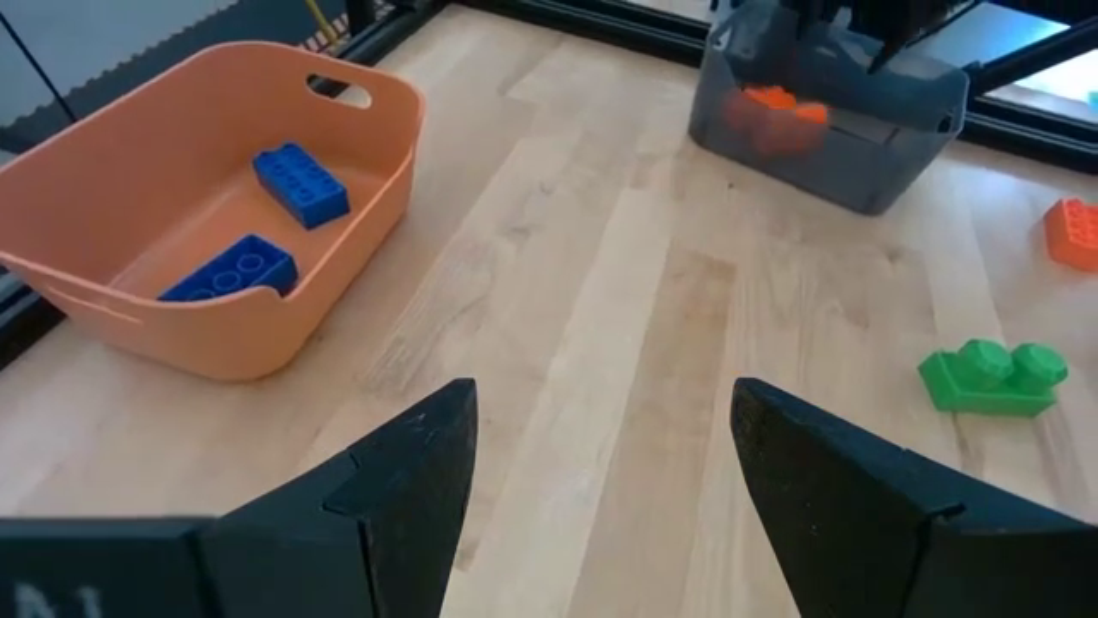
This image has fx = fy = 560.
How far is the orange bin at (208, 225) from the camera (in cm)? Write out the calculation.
Physical size ≈ 20.6 cm
Edge pixels: (92, 333), (311, 54)
Apparent size = √((311 − 92)² + (333 − 54)²) = 355 px
Distance from the camera = focal length × physical size ÷ apparent size = 560 × 20.6 ÷ 355 = 32.5 cm
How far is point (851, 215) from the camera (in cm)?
44.3
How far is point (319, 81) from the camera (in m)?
0.420
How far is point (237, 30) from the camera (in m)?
2.211
